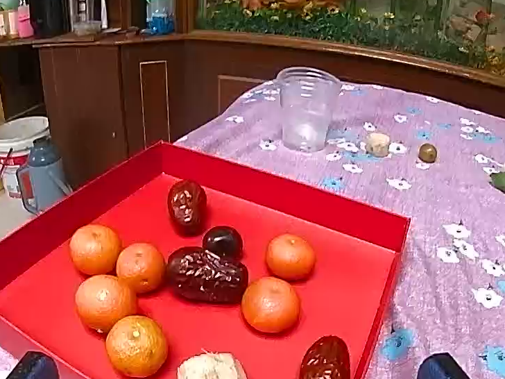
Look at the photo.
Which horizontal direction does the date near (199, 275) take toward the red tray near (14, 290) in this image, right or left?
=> left
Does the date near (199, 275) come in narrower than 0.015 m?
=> no
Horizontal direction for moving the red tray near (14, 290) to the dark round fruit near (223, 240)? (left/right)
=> right
